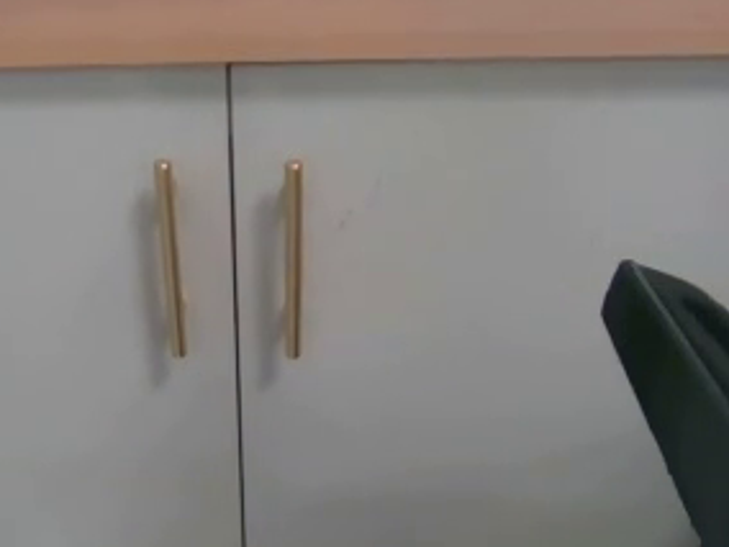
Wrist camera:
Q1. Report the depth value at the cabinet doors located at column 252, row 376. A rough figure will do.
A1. The depth is 0.62 metres.

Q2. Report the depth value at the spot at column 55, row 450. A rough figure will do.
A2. The depth is 0.63 metres.

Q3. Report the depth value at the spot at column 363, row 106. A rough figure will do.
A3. The depth is 0.51 metres.

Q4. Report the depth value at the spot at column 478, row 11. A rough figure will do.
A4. The depth is 0.53 metres.

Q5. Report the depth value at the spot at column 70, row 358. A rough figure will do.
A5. The depth is 0.59 metres.

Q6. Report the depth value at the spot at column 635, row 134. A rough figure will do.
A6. The depth is 0.55 metres.

